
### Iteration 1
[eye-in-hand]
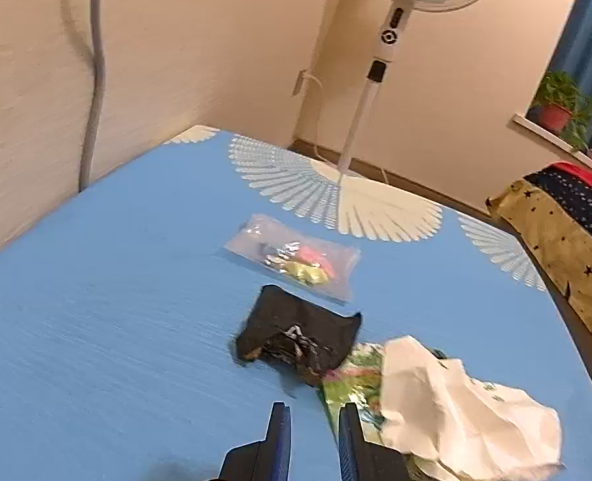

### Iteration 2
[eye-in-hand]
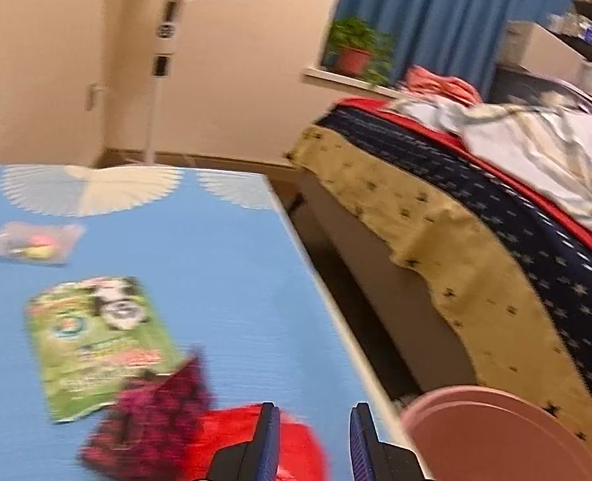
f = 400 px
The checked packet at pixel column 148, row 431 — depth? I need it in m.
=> 0.162 metres.
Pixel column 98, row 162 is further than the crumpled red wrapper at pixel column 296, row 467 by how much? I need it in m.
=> Pixel column 98, row 162 sits 1.172 metres further back.
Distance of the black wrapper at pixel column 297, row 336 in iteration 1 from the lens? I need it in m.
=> About 0.208 metres.
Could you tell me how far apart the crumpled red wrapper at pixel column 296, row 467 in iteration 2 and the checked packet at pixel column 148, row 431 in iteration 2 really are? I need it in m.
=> Just about 0.073 metres.
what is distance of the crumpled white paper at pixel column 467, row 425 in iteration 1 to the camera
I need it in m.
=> Around 0.192 metres.
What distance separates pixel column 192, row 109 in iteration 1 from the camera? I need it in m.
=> I'd say 0.482 metres.
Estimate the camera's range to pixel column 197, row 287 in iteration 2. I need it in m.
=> 0.331 metres or so.
